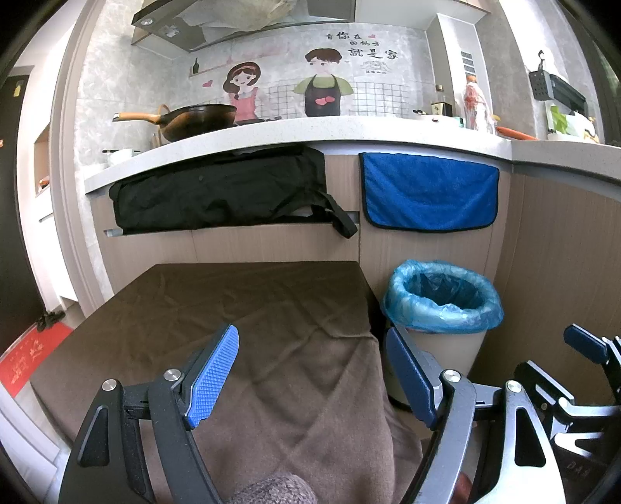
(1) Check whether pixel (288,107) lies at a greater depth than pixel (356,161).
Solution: yes
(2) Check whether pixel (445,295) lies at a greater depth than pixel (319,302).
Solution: yes
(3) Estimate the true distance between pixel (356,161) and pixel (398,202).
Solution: I'd say 128 millimetres.
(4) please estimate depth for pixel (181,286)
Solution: It's about 489 millimetres away.
